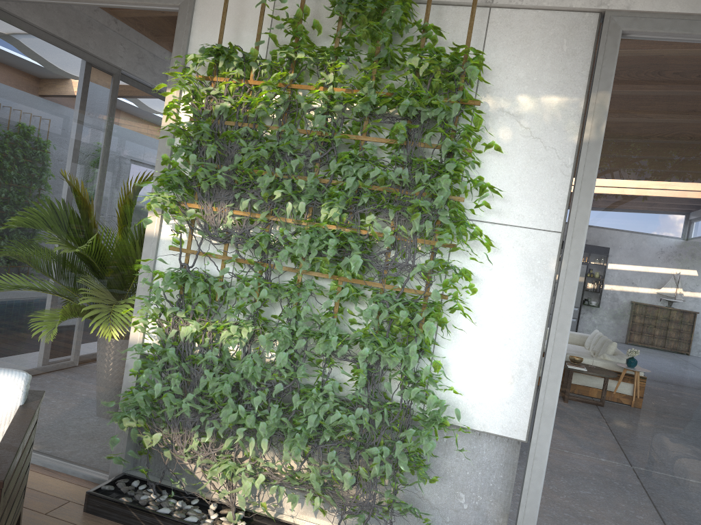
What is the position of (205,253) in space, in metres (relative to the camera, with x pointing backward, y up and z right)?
(-2.94, 0.04, -0.71)

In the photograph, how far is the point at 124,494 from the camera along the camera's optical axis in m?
3.05

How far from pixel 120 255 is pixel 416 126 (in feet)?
5.75

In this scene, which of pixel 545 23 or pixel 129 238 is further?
pixel 129 238

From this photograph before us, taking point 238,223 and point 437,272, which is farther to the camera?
point 238,223

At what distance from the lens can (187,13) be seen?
3144 mm

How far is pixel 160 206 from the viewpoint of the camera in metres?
2.96

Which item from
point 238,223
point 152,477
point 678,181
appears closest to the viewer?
point 678,181

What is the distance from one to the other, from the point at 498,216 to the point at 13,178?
271 centimetres

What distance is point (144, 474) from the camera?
2997 millimetres

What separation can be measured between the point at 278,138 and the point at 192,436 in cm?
150

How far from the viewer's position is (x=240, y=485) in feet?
9.51

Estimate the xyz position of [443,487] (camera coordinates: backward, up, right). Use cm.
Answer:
(-286, -106, 44)

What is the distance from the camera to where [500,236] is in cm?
273

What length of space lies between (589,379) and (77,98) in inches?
119

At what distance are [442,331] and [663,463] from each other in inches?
42.2

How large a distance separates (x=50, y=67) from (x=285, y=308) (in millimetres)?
2007

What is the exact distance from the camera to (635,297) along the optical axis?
2.60m

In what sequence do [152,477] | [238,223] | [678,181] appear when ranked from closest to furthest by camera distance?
[678,181], [238,223], [152,477]

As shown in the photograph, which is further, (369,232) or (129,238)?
(129,238)

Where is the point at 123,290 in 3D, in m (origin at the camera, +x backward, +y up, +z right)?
(-3.28, -0.15, -1.22)

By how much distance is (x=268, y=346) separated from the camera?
9.07 feet

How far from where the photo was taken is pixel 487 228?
2747 millimetres
